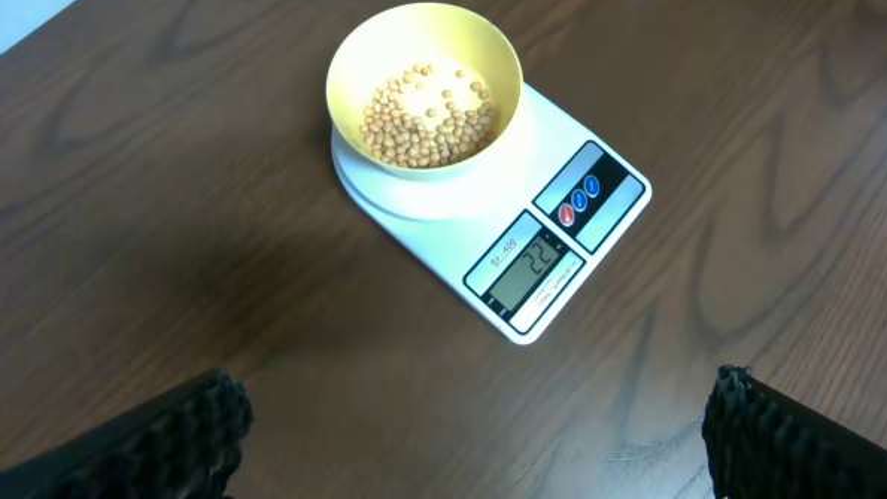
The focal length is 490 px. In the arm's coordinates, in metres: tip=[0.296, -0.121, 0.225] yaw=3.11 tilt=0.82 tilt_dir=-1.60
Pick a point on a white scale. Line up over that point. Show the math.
White scale: at (512, 228)
Going straight down, the gripper lands at: (478, 410)
Gap right in the picture ≈ 0.021 m
Gap up in the picture ≈ 0.116 m
Picture right, in the arm's axes = (cos(yaw), sin(yaw)) = (cos(3.11), sin(3.11)) = (-1.000, 0.032)
Picture up, in the arm's axes = (-sin(yaw), cos(yaw)) = (-0.032, -1.000)
Move = gap right × picture right + gap up × picture up = 0.021 × (-1.000, 0.032) + 0.116 × (-0.032, -1.000) = (-0.025, -0.115) m
Target = tip + move = (0.296, -0.121) + (-0.025, -0.115) = (0.271, -0.236) m
Distance to move = √((-0.025)² + (-0.115)²) = 0.118 m
Lined up already (within 0.02 m)? 0.118 ≥ 0.02, so no
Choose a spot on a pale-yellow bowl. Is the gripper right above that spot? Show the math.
Pale-yellow bowl: at (422, 32)
Going straight down, the gripper lands at: (478, 410)
Gap right in the picture ≈ -0.040 m
Gap up in the picture ≈ 0.238 m
Picture right, in the arm's axes = (cos(yaw), sin(yaw)) = (cos(3.11), sin(3.11)) = (-1.000, 0.032)
Picture up, in the arm's axes = (-sin(yaw), cos(yaw)) = (-0.032, -1.000)
Move = gap right × picture right + gap up × picture up = -0.040 × (-1.000, 0.032) + 0.238 × (-0.032, -1.000) = (0.032, -0.239) m
Target = tip + move = (0.296, -0.121) + (0.032, -0.239) = (0.328, -0.360) m
Distance to move = √(0.032² + (-0.239)²) = 0.241 m
Lined up (within 0.02 m)? 0.241 ≥ 0.02, so no
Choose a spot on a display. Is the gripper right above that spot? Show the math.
Display: at (528, 268)
Going straight down, the gripper lands at: (478, 410)
Gap right in the picture ≈ 0.032 m
Gap up in the picture ≈ 0.089 m
Picture right, in the arm's axes = (cos(yaw), sin(yaw)) = (cos(3.11), sin(3.11)) = (-1.000, 0.032)
Picture up, in the arm's axes = (-sin(yaw), cos(yaw)) = (-0.032, -1.000)
Move = gap right × picture right + gap up × picture up = 0.032 × (-1.000, 0.032) + 0.089 × (-0.032, -1.000) = (-0.035, -0.088) m
Target = tip + move = (0.296, -0.121) + (-0.035, -0.088) = (0.261, -0.209) m
Distance to move = √((-0.035)² + (-0.088)²) = 0.095 m
Lined up (within 0.02 m)? 0.095 ≥ 0.02, so no
